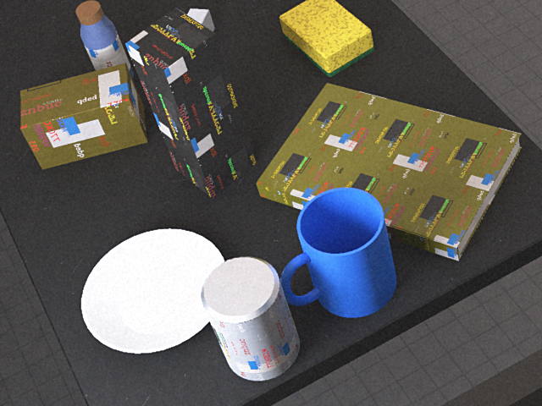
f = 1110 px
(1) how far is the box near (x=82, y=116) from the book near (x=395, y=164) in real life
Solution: 36 cm
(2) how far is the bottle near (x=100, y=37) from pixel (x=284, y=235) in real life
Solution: 35 cm
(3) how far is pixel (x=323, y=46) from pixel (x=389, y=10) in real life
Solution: 12 cm
